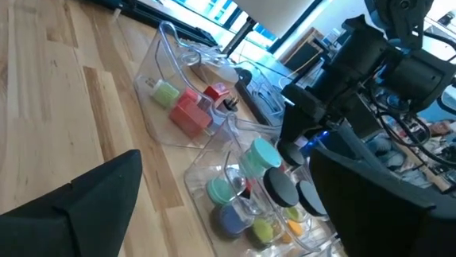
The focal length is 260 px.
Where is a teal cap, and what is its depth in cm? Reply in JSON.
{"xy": [268, 157], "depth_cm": 30.6}
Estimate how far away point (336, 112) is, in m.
0.375
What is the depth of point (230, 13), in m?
3.834
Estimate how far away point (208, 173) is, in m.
0.380
